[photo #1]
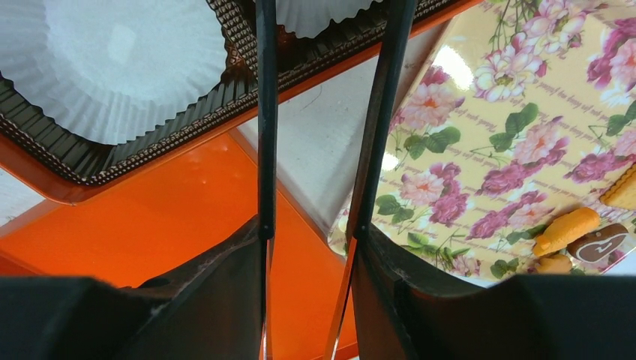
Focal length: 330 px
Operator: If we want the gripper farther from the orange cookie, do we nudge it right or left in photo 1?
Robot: left
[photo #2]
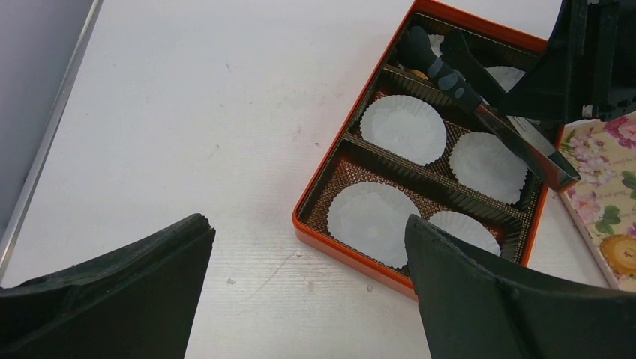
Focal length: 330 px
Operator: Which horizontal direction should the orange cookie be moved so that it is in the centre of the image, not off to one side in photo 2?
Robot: left
